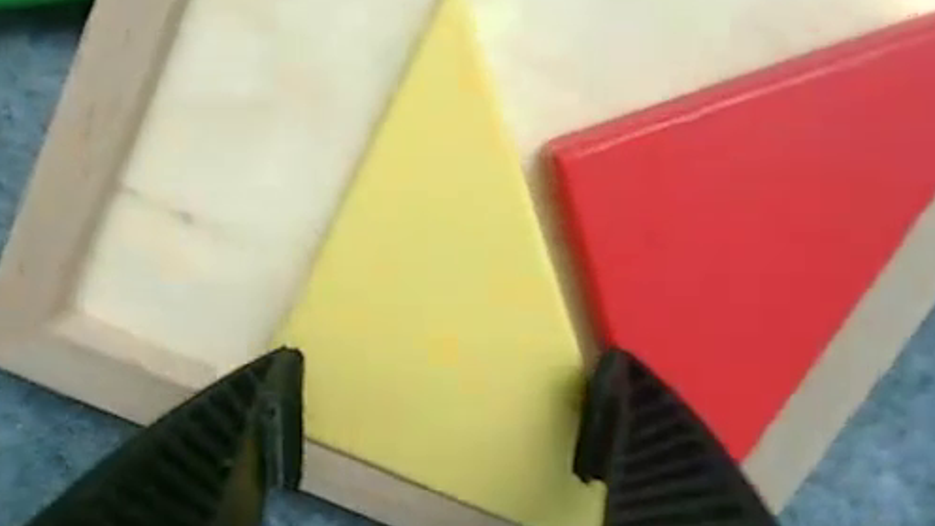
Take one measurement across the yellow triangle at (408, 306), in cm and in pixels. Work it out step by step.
Physical size ≈ 3.9 cm
Opposite edges: (294, 344), (550, 261)
Apparent size = sqrt((550 - 294)^2 + (344 - 261)^2) = 269 px
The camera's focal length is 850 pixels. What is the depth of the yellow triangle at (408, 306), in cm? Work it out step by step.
Depth = focal length * physical size / apparent size = 850 * 3.9 / 269 = 12.3 cm
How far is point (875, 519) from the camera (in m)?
0.138
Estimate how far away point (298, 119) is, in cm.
11.8
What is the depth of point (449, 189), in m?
0.117
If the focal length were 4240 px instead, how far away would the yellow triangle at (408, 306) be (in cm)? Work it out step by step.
Depth = focal length * physical size / apparent size = 4240 * 3.9 / 269 = 61.5 cm
